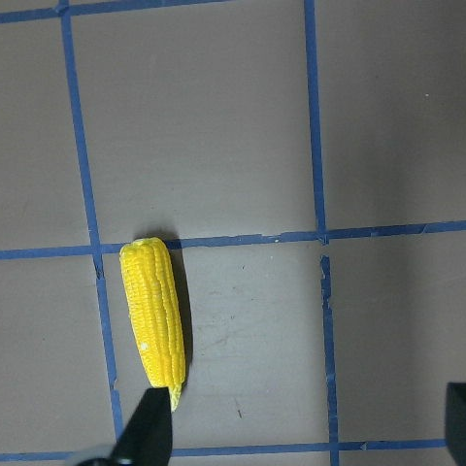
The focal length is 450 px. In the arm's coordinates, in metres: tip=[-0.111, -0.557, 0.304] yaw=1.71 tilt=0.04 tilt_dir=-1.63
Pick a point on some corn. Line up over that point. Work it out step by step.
Corn: at (152, 316)
Spot straight below the gripper: (295, 257)
Offset right in the image ~ -0.144 m
Offset up in the image ~ -0.052 m
Image right, in the arm's axes = (cos(yaw), sin(yaw)) = (cos(1.71), sin(1.71)) = (-0.139, 0.990)
Image up, in the arm's axes = (-sin(yaw), cos(yaw)) = (-0.990, -0.139)
Move = offset right * image right + offset up * image up = -0.144 * (-0.139, 0.990) + (-0.052) * (-0.990, -0.139) = (0.071, -0.135) m
Goal = tip + move = (-0.111, -0.557) + (0.071, -0.135) = (-0.040, -0.692) m
Length of the move = sqrt(0.071**2 + (-0.135)**2) = 0.153 m
Already lined up (within 0.02 m)? 0.153 >= 0.02, so no
